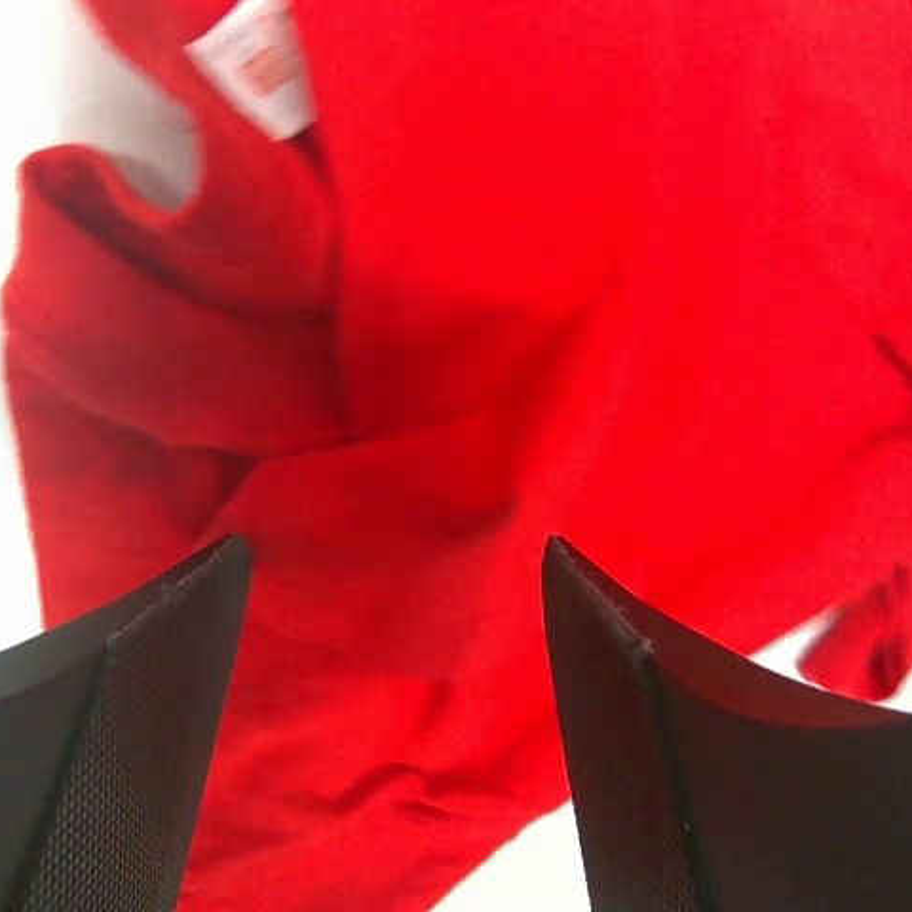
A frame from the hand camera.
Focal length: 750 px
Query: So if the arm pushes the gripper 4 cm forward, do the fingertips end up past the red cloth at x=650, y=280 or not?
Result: nope
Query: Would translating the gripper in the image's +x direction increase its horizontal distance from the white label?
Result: yep
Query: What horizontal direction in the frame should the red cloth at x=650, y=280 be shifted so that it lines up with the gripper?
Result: left
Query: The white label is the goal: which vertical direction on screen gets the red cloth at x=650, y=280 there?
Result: up
